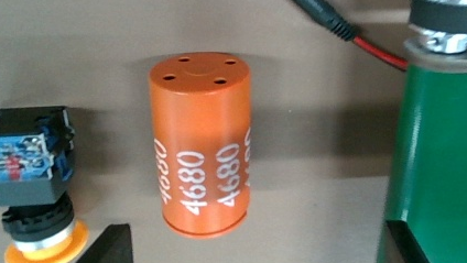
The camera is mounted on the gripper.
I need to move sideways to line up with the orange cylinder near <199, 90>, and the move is 2.6 cm left.
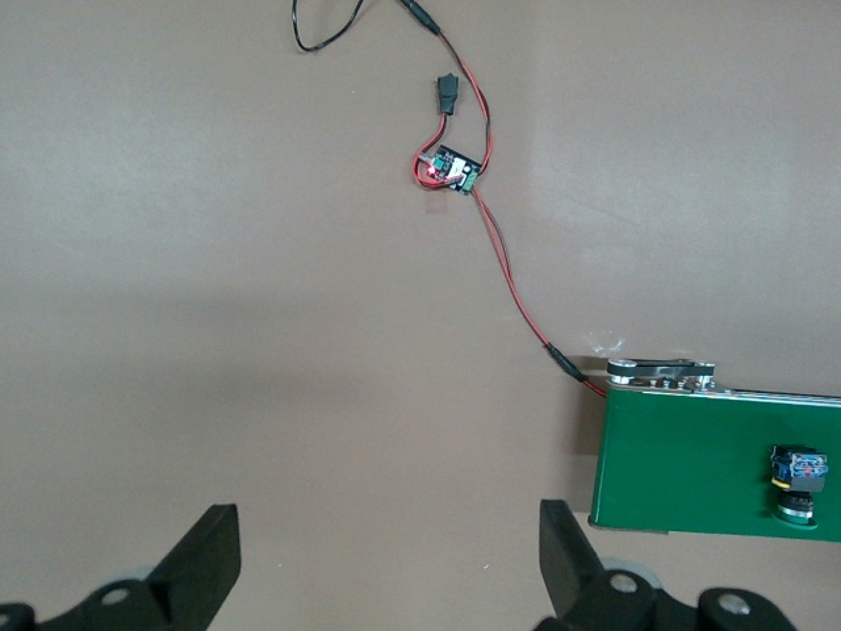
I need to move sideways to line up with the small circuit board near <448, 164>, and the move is 3.5 cm right.
